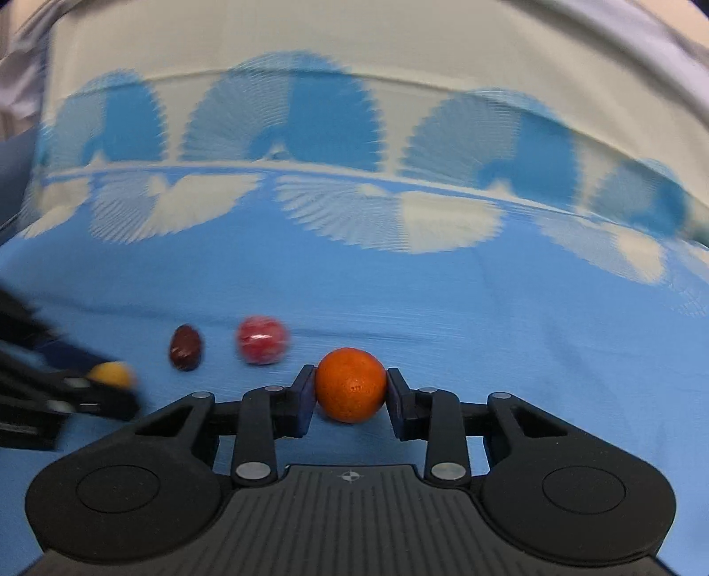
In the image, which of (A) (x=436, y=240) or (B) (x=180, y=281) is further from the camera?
(A) (x=436, y=240)

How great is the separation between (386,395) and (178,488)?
0.321ft

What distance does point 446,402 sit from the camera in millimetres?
91

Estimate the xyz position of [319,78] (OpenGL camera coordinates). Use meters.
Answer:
(-0.043, 0.279, -0.354)

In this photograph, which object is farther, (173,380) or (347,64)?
(347,64)

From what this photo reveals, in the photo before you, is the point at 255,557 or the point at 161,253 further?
the point at 161,253

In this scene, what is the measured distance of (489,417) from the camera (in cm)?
8.8

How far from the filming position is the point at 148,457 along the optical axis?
0.05m

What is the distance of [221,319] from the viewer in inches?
8.80

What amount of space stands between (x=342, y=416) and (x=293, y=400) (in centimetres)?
3.5

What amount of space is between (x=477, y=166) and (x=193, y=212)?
365 mm

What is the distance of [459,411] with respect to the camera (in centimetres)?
8.4

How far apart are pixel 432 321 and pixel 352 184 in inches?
9.53

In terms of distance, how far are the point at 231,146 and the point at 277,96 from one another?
92 millimetres

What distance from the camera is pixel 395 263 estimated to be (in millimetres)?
282

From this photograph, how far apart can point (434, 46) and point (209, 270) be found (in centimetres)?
38.0

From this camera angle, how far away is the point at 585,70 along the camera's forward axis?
0.30 metres

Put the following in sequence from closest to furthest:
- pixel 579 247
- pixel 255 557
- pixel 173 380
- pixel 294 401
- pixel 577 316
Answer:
pixel 255 557
pixel 294 401
pixel 173 380
pixel 577 316
pixel 579 247

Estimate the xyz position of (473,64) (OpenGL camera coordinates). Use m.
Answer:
(0.156, 0.302, -0.332)

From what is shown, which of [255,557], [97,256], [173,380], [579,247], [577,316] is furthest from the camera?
[579,247]

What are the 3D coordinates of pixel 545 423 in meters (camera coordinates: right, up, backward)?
(0.051, -0.034, -0.073)

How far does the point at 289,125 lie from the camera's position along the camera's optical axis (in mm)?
383

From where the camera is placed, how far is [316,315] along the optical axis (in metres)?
0.23
